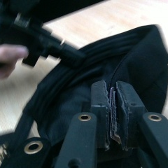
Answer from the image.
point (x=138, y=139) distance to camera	3.0 inches.
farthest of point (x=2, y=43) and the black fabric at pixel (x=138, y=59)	Point (x=2, y=43).
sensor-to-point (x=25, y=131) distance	7.6 inches.
